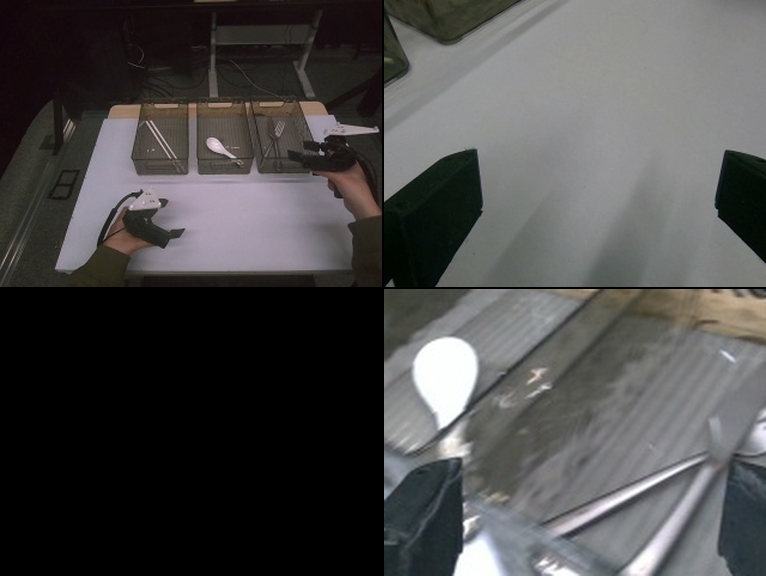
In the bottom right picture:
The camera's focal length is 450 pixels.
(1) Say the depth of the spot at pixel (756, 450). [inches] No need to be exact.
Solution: Depth: 11 inches.
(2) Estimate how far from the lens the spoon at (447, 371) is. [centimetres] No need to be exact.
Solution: Its depth is about 32 centimetres.
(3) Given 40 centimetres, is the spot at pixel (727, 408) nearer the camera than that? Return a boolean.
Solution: true
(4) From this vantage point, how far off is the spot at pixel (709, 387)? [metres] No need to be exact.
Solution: Estimated at 0.31 metres.
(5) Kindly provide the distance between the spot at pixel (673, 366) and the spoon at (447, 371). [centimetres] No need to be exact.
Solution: roughly 16 centimetres
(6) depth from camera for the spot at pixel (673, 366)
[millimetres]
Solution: Estimated at 328 millimetres.
